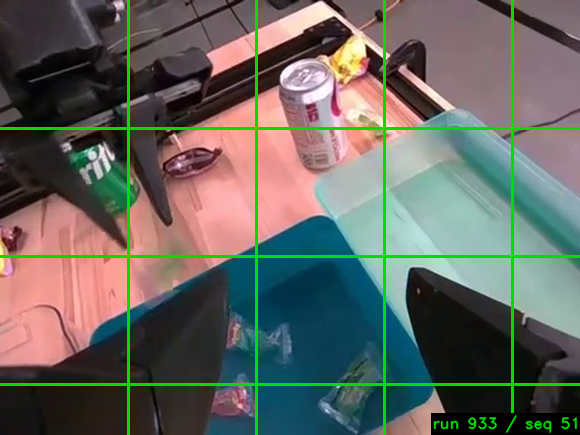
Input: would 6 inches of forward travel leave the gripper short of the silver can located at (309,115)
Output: Yes
